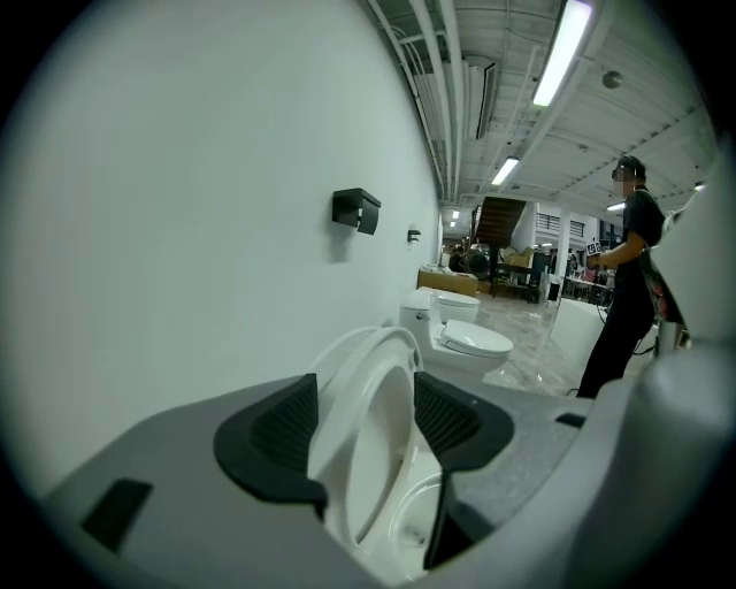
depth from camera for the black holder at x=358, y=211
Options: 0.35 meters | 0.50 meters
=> 0.50 meters
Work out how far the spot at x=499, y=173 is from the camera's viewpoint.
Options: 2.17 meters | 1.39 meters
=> 2.17 meters
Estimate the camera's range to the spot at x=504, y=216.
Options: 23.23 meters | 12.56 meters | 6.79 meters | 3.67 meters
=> 3.67 meters
